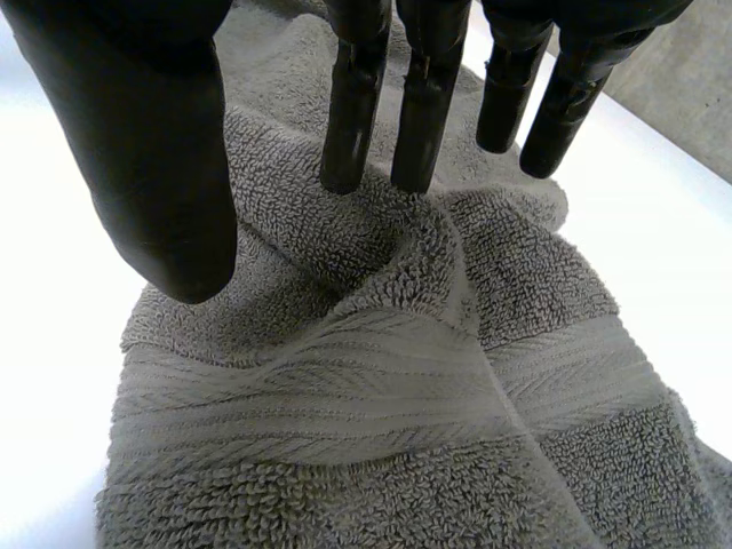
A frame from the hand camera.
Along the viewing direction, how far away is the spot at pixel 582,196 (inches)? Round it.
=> Estimated at 15 inches.
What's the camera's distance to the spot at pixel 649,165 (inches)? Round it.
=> Somewhere near 19 inches.
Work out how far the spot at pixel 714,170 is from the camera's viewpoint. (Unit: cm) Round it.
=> Approximately 58 centimetres.
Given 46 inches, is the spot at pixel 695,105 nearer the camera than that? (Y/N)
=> Y
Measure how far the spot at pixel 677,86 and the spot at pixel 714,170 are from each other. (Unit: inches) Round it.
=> That's roughly 5 inches.
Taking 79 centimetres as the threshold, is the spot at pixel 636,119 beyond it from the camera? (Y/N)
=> N
